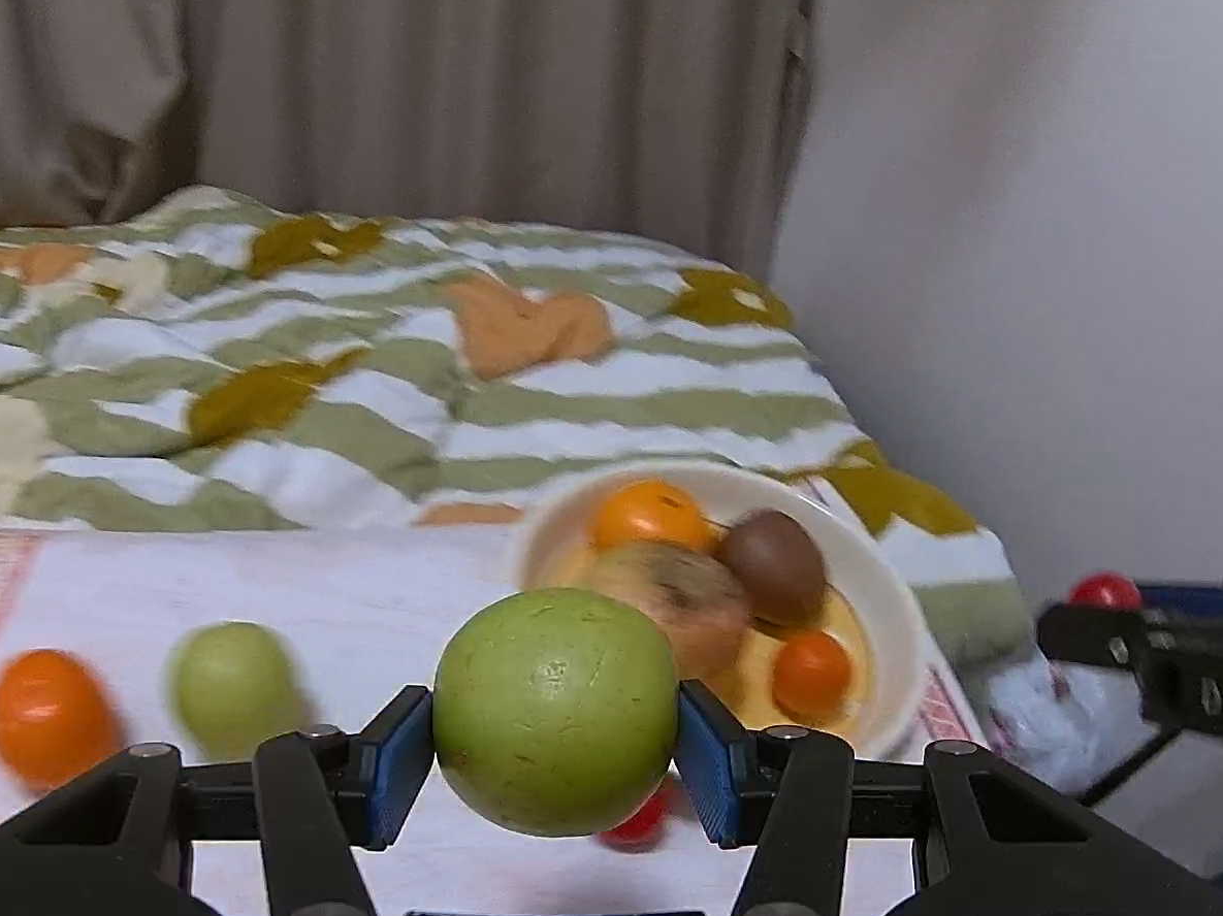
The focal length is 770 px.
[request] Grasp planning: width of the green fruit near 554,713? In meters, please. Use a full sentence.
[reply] Edge to edge, the green fruit near 554,713 spans 0.043 m.
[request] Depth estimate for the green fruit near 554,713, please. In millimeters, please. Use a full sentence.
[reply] The green fruit near 554,713 lies at roughly 126 mm from the camera.
